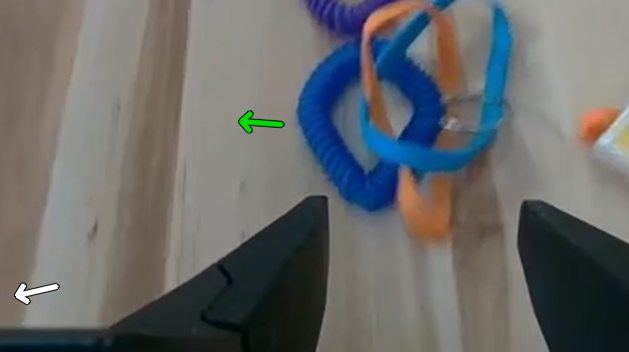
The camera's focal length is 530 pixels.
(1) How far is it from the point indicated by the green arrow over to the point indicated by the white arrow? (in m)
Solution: ~0.089 m
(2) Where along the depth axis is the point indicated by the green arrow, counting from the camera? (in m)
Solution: ~0.185 m
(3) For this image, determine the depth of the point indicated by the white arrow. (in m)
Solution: ~0.180 m
